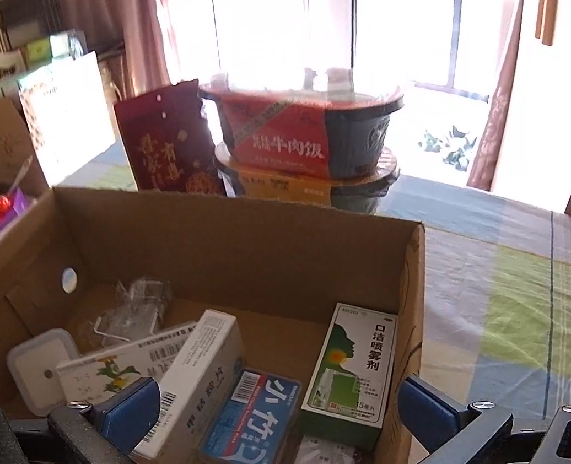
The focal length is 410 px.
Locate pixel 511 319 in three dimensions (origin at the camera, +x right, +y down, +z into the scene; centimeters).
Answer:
(23.1, 8.2, 36.8)

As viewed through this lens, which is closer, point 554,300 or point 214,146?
point 554,300

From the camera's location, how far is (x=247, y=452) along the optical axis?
0.25 metres

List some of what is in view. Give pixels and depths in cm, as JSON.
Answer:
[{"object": "square white lidded tub", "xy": [42, 367], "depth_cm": 29.2}]

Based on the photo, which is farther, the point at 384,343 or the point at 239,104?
the point at 239,104

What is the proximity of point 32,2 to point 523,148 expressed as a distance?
2.03 m

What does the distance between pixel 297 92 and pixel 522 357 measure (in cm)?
32.6

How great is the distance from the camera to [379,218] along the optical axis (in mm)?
291

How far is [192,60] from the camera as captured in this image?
1616mm

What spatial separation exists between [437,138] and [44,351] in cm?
231.7

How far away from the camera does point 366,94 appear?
364mm

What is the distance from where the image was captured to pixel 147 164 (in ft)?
1.51

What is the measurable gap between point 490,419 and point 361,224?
0.23 m

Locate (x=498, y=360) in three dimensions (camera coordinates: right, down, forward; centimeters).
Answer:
(19.9, 11.3, 33.2)

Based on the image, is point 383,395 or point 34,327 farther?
point 34,327

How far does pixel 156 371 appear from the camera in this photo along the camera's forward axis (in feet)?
1.00

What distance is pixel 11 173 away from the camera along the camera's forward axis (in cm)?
111.4

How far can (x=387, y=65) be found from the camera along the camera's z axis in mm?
1929
